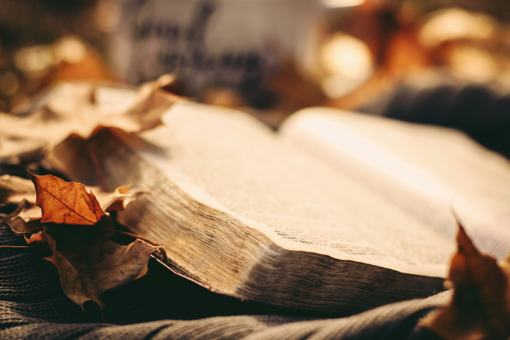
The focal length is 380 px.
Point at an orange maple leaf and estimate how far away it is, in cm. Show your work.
Pixel: (66, 201)
Edge pixels: (28, 173), (100, 218)
Apparent span = sqrt((100 - 28)^2 + (218 - 173)^2) = 85 px
Physical span: about 4.7 cm
Depth = focal length * physical span / apparent span = 380 * 4.7 / 85 = 21.0 cm
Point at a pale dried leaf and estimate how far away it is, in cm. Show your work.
Pixel: (97, 266)
Edge pixels: (45, 258), (147, 262)
Apparent span = sqrt((147 - 45)^2 + (262 - 258)^2) = 102 px
Physical span: about 5.6 cm
Depth = focal length * physical span / apparent span = 380 * 5.6 / 102 = 20.9 cm
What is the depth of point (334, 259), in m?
0.20
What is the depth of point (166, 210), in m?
0.24
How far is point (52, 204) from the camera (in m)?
0.21
